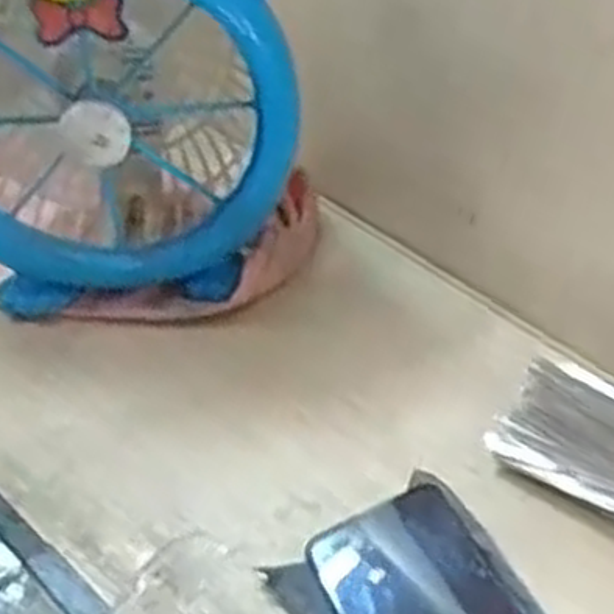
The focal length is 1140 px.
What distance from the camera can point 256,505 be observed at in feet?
2.010

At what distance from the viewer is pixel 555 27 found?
0.597 metres

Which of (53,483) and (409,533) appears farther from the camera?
(53,483)

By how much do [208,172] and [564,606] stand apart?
371 mm

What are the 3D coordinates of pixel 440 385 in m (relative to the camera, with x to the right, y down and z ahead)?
(0.079, 0.046, 0.666)

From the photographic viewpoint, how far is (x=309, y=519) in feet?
2.032

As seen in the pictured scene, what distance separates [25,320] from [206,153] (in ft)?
0.531

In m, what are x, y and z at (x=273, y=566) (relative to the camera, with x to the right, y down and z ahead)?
(-0.017, 0.133, 0.583)

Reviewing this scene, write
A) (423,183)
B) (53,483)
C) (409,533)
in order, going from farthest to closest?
(423,183)
(53,483)
(409,533)

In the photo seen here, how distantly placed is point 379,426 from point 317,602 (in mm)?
123

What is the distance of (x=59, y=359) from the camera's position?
2.303 ft

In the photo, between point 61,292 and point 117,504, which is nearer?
point 117,504

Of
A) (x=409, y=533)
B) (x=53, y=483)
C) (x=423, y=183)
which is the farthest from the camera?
(x=423, y=183)

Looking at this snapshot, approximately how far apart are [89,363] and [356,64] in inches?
9.80

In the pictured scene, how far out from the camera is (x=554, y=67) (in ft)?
2.017

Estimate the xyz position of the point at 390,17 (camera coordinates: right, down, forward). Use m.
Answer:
(0.050, -0.171, 0.674)

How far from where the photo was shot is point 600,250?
2.106ft

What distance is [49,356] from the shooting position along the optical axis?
0.707m

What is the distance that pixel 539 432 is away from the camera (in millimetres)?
597

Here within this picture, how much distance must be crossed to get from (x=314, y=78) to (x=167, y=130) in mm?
103

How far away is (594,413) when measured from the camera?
0.584m

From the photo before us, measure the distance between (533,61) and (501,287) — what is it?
148 millimetres
